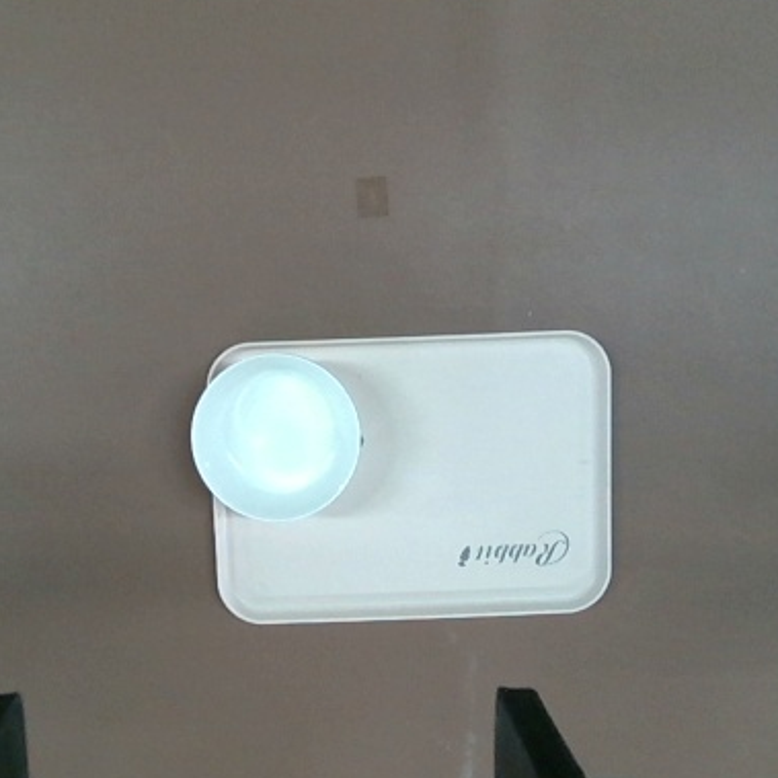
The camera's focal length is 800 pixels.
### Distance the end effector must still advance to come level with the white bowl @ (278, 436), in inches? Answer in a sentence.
The forward offset of the white bowl @ (278, 436) from the gripper's fingertips along the gripper's pointing direction is 17.0 inches.

